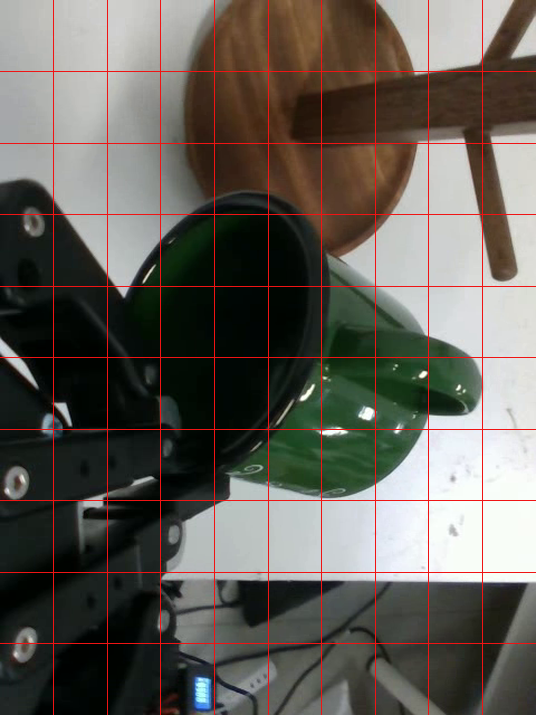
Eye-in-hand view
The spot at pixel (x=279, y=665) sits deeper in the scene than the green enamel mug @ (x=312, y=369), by 114.4 cm.
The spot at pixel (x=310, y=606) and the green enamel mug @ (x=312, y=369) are 124.7 cm apart.
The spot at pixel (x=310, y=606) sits 131.8 cm from the camera.
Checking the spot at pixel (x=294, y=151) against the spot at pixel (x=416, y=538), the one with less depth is the spot at pixel (x=294, y=151).
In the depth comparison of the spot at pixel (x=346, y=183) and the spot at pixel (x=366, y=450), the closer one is the spot at pixel (x=366, y=450).
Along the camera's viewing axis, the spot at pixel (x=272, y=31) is 35.1 cm out.
